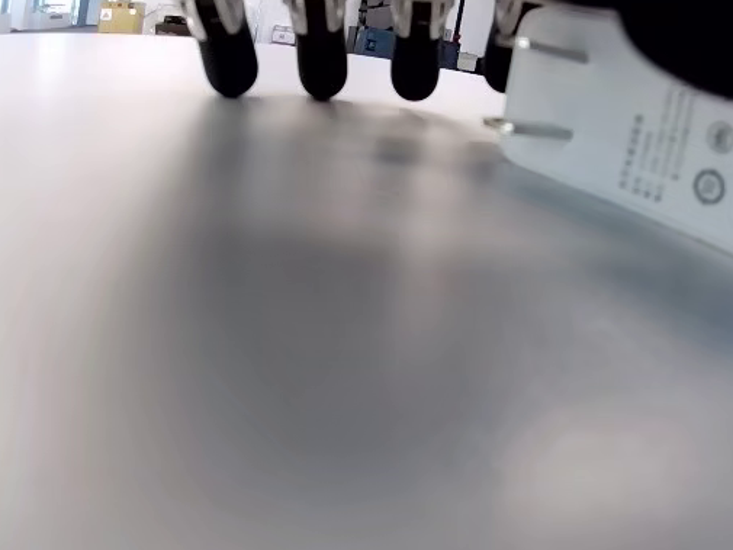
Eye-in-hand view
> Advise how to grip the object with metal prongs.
Hold its body, avoiding the prongs.
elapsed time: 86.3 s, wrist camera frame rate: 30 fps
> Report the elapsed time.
86.3 s
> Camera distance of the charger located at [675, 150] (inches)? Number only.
3.3
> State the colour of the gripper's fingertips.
The fingertips are black.
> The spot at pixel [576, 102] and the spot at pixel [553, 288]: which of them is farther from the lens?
spot at pixel [576, 102]
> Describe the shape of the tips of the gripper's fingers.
The fingertips are rounded, like the ends of capsules.
